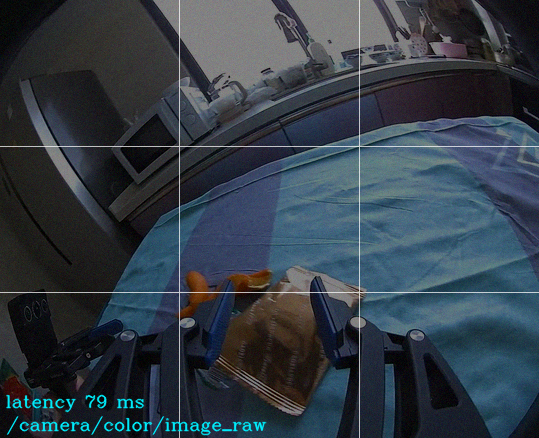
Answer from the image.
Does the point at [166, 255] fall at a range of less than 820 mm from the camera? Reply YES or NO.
YES
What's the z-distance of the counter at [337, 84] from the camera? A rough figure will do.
490 mm
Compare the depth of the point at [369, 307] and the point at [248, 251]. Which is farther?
The point at [248, 251]
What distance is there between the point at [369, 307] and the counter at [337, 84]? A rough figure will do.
636 mm
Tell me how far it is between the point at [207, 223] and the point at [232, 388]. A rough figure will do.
273 mm
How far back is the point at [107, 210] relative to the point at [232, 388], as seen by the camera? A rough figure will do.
543 mm
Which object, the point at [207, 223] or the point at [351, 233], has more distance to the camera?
The point at [207, 223]
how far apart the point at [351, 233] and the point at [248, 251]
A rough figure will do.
119 mm
